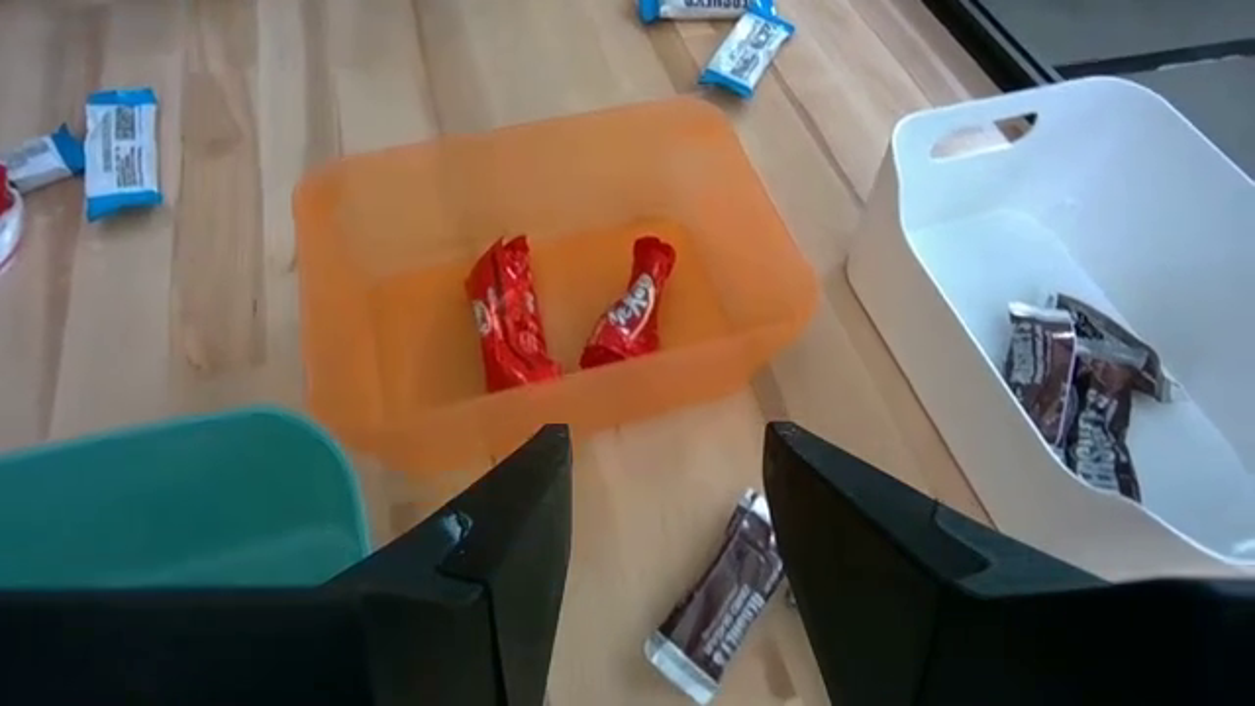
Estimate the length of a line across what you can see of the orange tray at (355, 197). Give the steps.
Physical span ≈ 18.4 cm
Edge pixels: (302, 338), (792, 239)
Span in the image = √((792 - 302)² + (338 - 239)²) = 500 px
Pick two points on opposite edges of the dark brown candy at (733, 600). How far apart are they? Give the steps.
Physical span ≈ 2.5 cm
Edge pixels: (701, 579), (758, 616)
Span in the image = √((758 - 701)² + (616 - 579)²) = 68 px
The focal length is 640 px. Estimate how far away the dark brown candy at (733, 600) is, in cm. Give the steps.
Depth = focal length × physical span / span in the image = 640 × 2.5 / 68 = 23.5 cm
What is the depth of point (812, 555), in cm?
8.8
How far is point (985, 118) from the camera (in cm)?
27.9
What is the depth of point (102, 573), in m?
0.227
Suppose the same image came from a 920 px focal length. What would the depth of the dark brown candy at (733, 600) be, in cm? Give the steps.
Depth = focal length × physical span / span in the image = 920 × 2.5 / 68 = 33.8 cm
